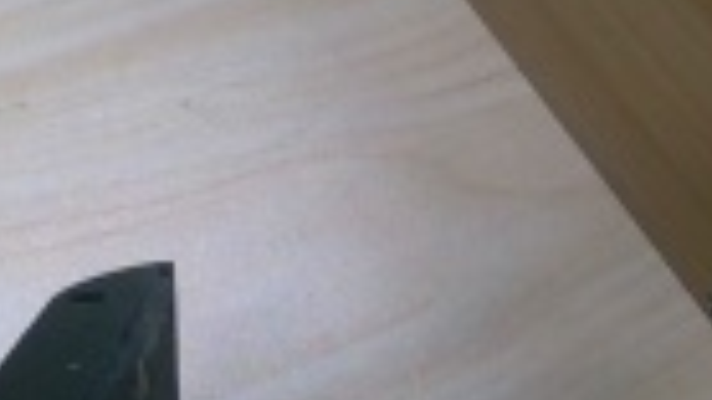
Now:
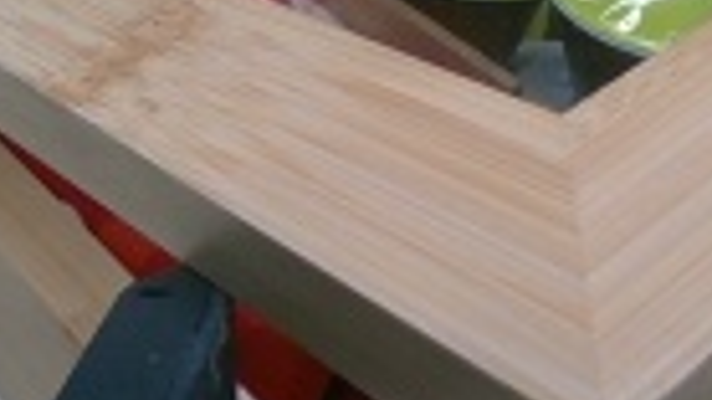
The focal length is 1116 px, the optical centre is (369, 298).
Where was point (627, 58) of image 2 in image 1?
out of view
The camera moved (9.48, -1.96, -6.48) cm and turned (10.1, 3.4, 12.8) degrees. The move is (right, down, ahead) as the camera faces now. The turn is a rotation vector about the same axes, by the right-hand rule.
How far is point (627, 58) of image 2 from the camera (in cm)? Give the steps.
In image 1: out of view, so can't triangulate
Estimated depth ≈ 18.0 cm
